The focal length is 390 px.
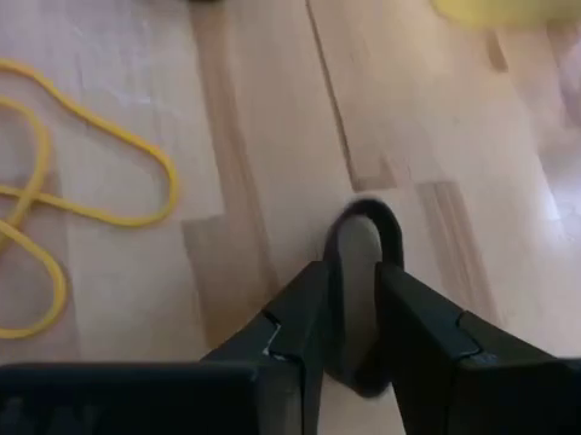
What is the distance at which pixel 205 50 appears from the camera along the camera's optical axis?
0.445ft

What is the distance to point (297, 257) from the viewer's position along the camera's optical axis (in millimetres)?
125

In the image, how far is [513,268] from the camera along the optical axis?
0.141 meters

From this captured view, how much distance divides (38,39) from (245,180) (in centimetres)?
7.5

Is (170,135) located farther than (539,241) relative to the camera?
No

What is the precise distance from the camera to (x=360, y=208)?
132 millimetres

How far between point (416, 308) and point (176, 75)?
0.345 feet

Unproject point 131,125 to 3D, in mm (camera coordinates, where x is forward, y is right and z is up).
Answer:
(124, -48, 28)

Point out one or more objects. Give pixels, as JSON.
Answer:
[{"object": "small dark band", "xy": [363, 220]}]

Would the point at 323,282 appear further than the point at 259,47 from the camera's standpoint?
No

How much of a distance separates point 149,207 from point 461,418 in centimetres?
9.7

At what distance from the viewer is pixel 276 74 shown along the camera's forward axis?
0.139 metres

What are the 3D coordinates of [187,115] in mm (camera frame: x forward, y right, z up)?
(129, -33, 33)

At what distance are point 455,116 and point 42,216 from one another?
0.145m

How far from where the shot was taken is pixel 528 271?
0.142 meters

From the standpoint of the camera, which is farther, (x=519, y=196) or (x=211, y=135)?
(x=519, y=196)

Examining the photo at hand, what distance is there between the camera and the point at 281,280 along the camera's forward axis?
0.123 metres

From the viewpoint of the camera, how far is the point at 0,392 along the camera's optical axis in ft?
0.117
